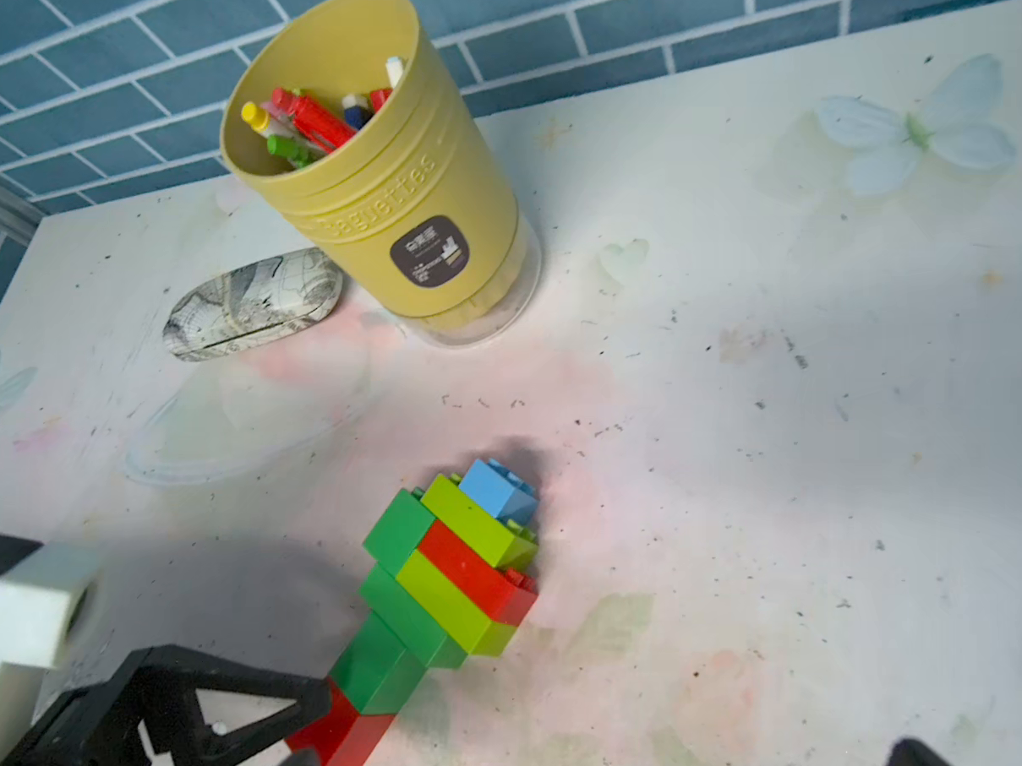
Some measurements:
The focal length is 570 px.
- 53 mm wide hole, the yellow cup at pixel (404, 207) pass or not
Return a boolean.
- False
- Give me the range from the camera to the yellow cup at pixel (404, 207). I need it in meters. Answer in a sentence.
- The estimated depth of the yellow cup at pixel (404, 207) from the camera is 0.294 m.
